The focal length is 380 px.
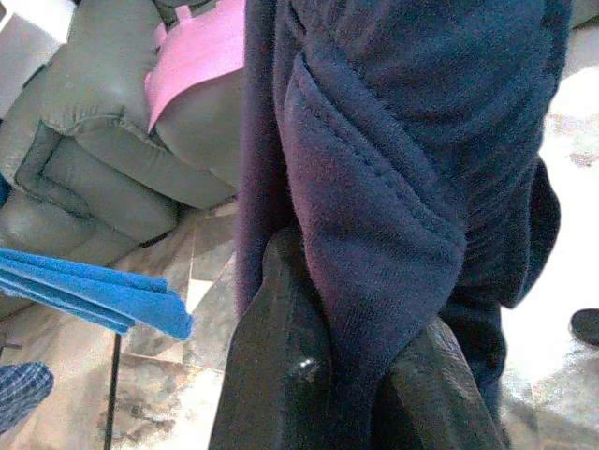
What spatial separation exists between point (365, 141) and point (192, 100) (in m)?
0.805

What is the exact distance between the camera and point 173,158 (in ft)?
3.062

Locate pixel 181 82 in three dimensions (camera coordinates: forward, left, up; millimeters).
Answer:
(786, 251, 298)

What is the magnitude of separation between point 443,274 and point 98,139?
95.5cm

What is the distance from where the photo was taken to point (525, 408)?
632 millimetres

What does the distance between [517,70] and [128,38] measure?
1.063 metres

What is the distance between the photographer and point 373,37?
60 mm

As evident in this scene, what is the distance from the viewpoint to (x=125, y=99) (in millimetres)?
805

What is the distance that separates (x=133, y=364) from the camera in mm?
1078

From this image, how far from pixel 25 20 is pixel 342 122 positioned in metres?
1.089

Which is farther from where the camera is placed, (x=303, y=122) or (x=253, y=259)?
(x=253, y=259)

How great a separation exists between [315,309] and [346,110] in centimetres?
3.3

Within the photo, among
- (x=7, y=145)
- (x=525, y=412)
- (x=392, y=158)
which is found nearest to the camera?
(x=392, y=158)

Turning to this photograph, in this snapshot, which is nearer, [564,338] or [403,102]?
[403,102]

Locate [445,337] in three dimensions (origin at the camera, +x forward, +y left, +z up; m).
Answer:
(0.063, -0.024, -0.019)

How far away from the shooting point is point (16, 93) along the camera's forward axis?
36.86 inches

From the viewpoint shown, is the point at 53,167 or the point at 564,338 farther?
the point at 53,167

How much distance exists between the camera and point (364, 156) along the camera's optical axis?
59 mm

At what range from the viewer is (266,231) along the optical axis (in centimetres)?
9.7

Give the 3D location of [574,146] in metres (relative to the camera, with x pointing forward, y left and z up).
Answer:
(0.809, -0.594, 0.169)

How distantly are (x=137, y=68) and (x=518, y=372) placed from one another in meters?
1.014

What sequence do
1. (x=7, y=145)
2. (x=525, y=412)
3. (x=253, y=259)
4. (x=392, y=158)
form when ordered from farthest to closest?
(x=7, y=145)
(x=525, y=412)
(x=253, y=259)
(x=392, y=158)

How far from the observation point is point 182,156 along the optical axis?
0.885 m
